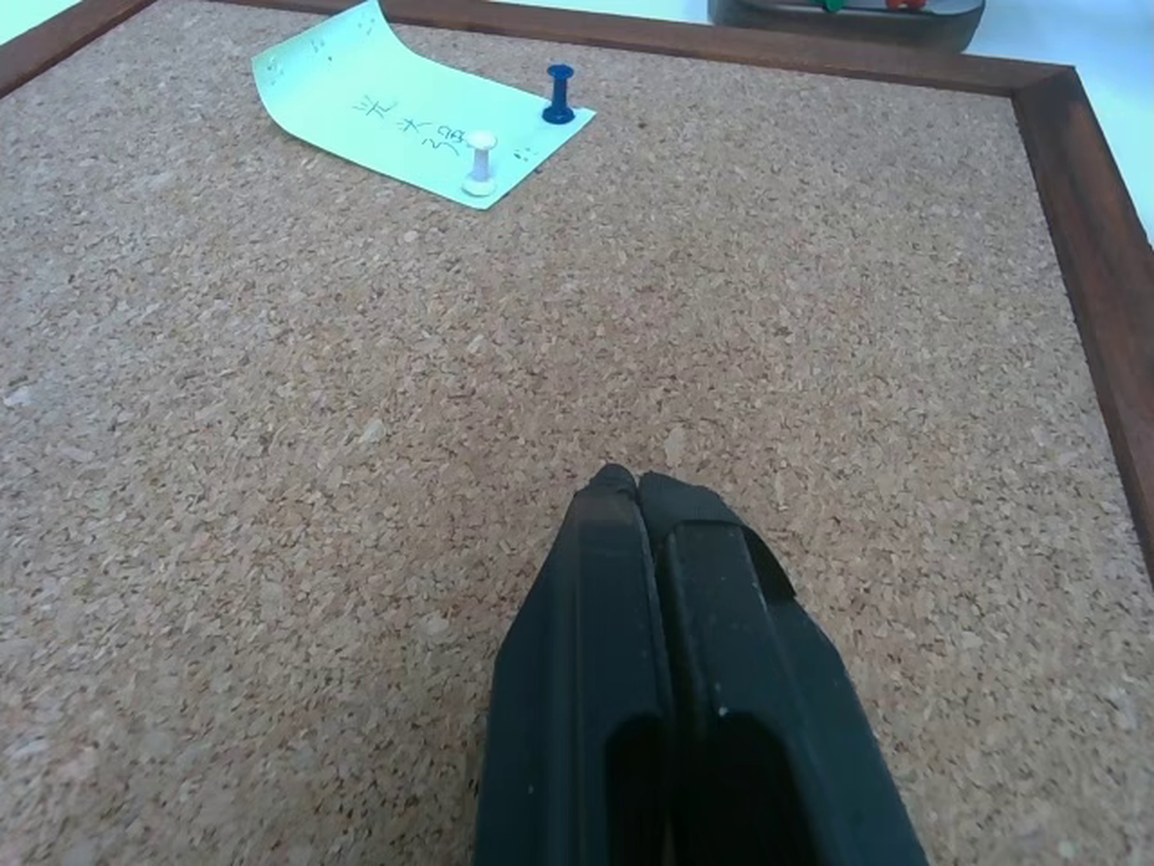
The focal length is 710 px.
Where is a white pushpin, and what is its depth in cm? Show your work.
Pixel: (478, 184)
Edges: (479, 195), (481, 131)
Span in pixels = √((481 - 479)² + (195 - 131)²) = 64 px
Real span ≈ 1.4 cm
Depth = focal length · real span / span in pixels = 710 · 1.4 / 64 = 15.5 cm
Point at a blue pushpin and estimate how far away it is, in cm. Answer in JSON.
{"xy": [559, 112], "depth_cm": 17.7}
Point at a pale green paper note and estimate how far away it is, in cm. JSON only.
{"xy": [343, 85], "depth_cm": 18.6}
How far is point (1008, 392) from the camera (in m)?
0.122
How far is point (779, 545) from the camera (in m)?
0.103
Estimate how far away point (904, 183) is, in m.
0.163
